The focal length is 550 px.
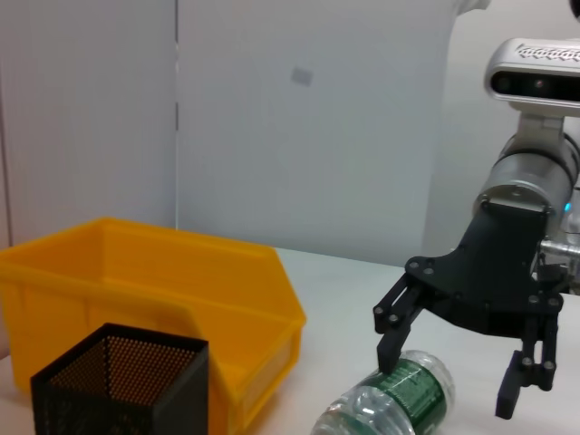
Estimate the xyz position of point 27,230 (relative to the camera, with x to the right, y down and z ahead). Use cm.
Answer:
(-24.6, 1.0, 53.6)

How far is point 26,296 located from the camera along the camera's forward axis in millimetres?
413

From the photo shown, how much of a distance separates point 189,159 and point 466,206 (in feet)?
7.194

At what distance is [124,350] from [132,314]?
30 millimetres

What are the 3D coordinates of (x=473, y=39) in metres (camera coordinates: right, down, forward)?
(0.880, -0.837, 2.580)

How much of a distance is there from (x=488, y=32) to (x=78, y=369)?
2645 millimetres

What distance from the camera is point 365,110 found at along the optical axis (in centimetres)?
81.3

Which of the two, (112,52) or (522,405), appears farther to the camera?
(112,52)

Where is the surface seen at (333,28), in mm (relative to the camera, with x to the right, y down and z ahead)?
(72, -273, 792)

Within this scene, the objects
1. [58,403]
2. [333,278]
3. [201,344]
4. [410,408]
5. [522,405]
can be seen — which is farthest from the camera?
[333,278]

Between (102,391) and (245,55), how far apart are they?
59.9 cm

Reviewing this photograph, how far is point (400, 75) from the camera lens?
2.590ft

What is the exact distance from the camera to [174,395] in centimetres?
29.1

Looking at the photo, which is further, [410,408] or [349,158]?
[349,158]

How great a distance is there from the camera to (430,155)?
810 mm

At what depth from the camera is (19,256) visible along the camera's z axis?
1.458 feet

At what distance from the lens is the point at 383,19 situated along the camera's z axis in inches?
30.48

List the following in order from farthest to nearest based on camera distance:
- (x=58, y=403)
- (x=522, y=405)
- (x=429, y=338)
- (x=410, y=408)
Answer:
(x=429, y=338), (x=522, y=405), (x=410, y=408), (x=58, y=403)

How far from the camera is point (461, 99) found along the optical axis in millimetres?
2665

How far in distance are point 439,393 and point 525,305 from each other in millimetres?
113

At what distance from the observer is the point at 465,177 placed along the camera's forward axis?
276.6 cm

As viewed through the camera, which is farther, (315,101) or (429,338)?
(315,101)

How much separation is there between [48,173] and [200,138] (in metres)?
0.350
